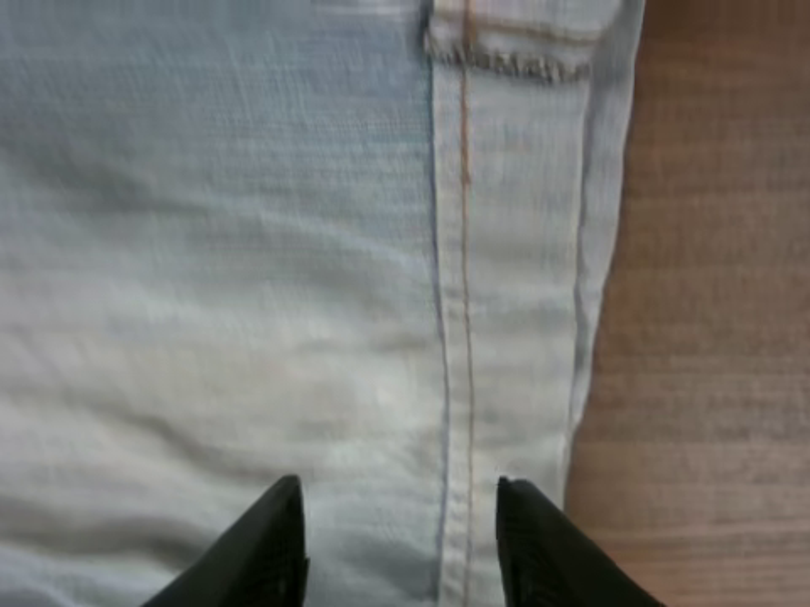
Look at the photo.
In the tool frame, the denim at (206, 309) is offset from the fingertips by 5.4 centimetres left, 1.0 centimetres up and 5.7 centimetres forward.
